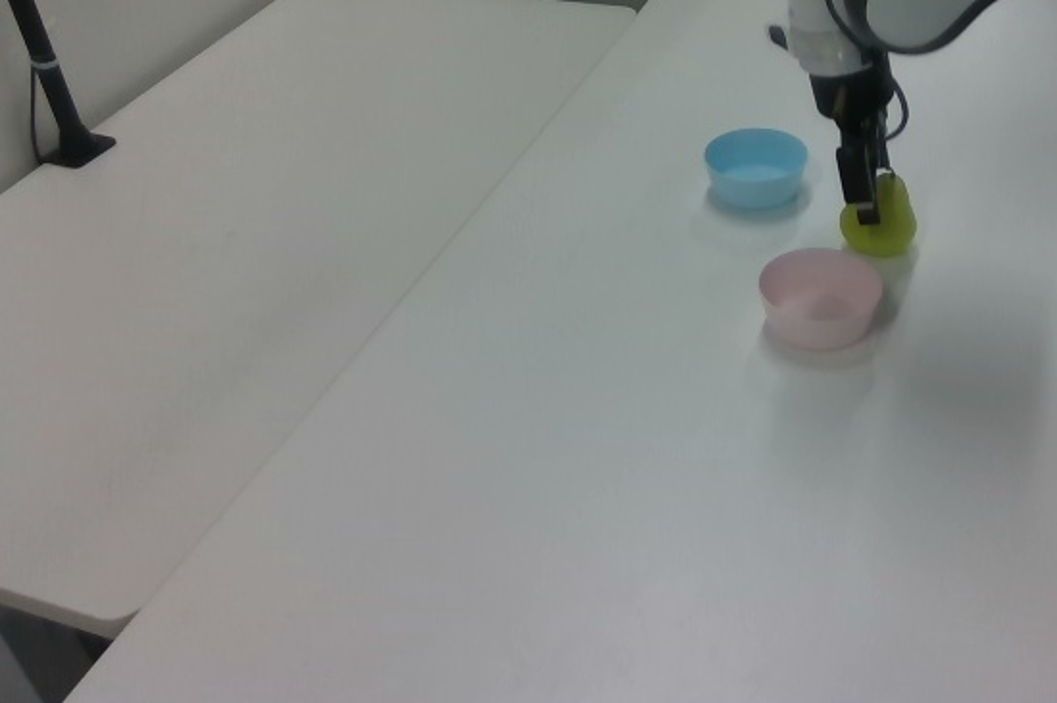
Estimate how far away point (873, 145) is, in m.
1.118
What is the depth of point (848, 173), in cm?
109.5
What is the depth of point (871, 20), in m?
0.921
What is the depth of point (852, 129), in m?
1.101
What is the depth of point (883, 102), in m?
1.090
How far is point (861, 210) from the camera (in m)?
1.137
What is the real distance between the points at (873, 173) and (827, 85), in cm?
10.0
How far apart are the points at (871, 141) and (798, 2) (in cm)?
16.4
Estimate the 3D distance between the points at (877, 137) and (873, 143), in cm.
0.6
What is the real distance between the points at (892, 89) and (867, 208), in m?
0.116
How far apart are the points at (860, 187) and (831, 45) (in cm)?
15.0
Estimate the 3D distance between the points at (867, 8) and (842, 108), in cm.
18.2
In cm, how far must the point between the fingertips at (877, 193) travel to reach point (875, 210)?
5.3
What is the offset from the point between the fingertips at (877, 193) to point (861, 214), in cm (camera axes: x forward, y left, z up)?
-4.9, 2.6, -2.4
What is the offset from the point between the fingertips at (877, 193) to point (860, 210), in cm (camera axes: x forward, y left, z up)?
-5.1, 2.8, -2.0
